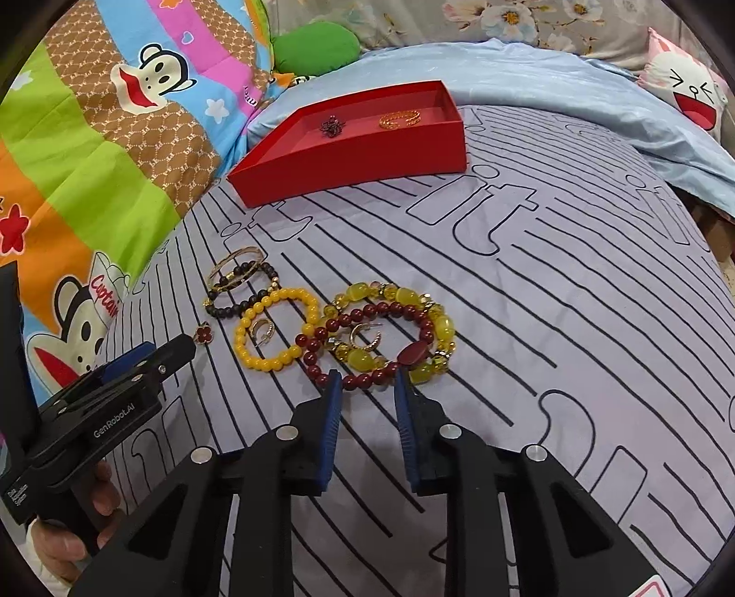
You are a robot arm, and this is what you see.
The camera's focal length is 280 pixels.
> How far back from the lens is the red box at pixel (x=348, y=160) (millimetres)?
The red box at pixel (x=348, y=160) sits about 230 mm away.
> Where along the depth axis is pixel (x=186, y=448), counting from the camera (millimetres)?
Close to 142 mm.
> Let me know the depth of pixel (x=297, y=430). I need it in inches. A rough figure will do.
3 in, roughly.
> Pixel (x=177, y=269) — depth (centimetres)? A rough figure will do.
Approximately 27 cm.
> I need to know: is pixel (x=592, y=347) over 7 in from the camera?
no
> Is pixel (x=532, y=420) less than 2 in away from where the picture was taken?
no
